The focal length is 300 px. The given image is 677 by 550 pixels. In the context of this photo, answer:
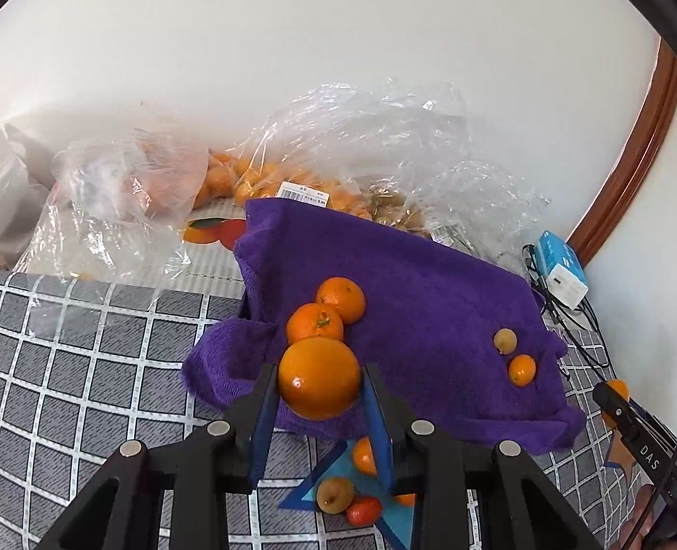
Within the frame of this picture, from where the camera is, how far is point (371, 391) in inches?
3.63

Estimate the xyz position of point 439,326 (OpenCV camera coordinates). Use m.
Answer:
(0.101, 0.050, 0.282)

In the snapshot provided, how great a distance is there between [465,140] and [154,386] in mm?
456

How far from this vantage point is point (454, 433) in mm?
178

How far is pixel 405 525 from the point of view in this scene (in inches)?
5.85

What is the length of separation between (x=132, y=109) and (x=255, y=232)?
0.289m

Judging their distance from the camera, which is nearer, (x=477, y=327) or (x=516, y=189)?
(x=477, y=327)

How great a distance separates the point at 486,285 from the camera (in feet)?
1.107

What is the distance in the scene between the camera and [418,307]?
29.1cm

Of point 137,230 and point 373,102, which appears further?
point 373,102

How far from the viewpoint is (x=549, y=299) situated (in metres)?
0.398

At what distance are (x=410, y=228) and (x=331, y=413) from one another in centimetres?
27.4

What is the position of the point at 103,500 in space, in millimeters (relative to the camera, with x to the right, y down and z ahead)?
(-53, 51, 36)

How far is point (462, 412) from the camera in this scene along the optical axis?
220mm

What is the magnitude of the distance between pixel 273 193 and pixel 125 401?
0.829 feet

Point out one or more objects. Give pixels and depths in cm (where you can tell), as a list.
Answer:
- grey checked cloth (59, 372)
- white barcode sticker (303, 194): 31.9 cm
- round orange (319, 377): 10.1 cm
- purple towel (411, 294): 30.2 cm

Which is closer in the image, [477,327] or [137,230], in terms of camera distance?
[137,230]

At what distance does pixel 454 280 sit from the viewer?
334 millimetres
